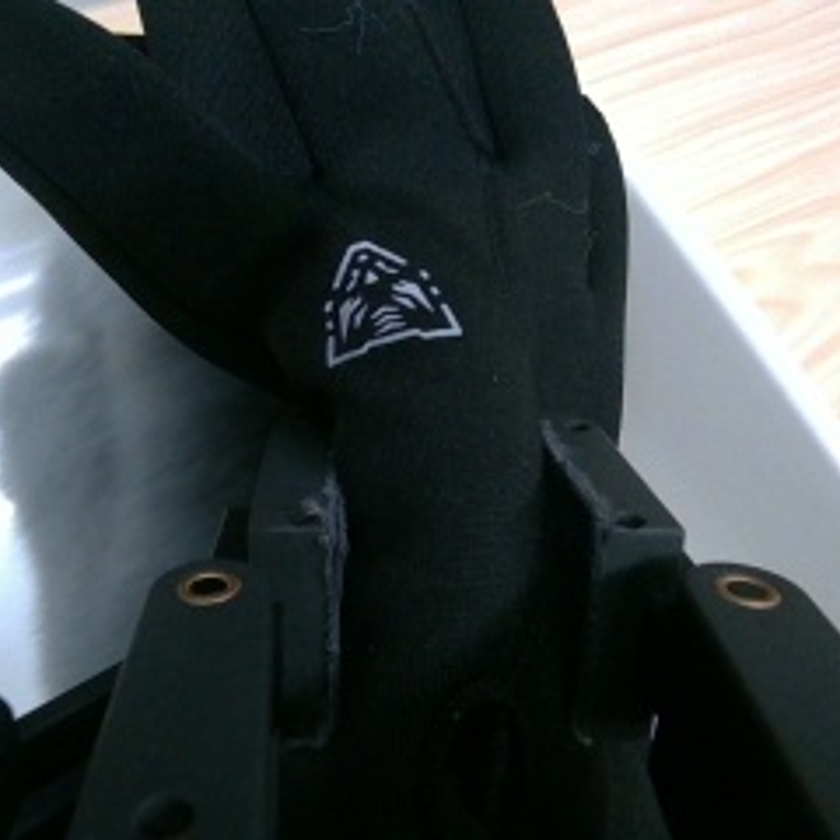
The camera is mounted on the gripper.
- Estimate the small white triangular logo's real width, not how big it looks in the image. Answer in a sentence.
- From the image, the width of the small white triangular logo is estimated at 14 mm.
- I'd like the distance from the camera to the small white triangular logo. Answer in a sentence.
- From the viewpoint of this photo, the small white triangular logo is 92 mm away.
